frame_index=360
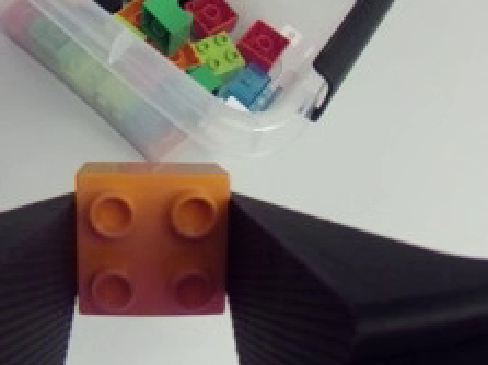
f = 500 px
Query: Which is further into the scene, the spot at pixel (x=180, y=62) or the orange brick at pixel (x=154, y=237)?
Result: the spot at pixel (x=180, y=62)
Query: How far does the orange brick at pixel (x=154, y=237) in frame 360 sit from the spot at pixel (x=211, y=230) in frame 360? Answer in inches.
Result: 0.4 inches
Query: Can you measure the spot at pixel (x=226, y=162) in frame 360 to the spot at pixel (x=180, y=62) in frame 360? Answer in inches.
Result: 3.1 inches
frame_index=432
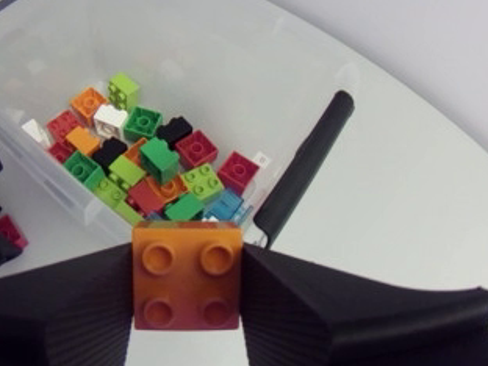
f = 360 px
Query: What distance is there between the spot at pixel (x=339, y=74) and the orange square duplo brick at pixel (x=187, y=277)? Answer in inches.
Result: 7.4 inches
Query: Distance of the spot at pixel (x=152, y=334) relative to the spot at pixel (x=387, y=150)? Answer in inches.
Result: 13.6 inches
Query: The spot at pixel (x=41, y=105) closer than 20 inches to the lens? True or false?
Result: true
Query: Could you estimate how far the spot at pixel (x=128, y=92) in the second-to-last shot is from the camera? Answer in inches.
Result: 10.0 inches
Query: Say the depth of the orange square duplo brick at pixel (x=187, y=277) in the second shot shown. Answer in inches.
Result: 3.7 inches
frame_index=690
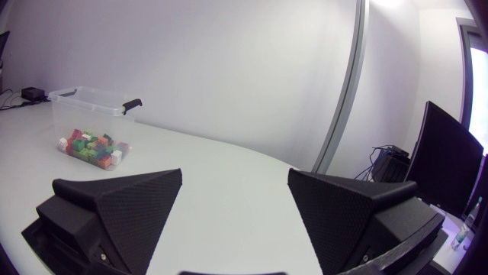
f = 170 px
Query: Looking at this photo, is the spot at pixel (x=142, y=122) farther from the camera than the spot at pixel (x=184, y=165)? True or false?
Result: true
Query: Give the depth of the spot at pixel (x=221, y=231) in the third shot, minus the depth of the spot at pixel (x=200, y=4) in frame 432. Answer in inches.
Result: 2.5 inches
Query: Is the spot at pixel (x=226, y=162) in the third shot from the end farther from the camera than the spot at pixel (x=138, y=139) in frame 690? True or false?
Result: false
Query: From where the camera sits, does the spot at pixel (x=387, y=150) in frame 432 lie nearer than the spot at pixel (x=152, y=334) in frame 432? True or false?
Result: false
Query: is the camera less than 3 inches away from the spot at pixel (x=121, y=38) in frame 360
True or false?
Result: false
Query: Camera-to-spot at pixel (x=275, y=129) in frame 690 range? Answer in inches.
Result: 34.6 inches
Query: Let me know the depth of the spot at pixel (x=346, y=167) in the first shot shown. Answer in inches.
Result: 15.1 inches
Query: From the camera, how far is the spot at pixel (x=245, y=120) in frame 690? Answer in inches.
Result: 33.1 inches
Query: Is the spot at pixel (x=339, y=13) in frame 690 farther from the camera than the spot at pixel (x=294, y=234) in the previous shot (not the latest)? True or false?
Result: true
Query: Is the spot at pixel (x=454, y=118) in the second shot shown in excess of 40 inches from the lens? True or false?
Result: false
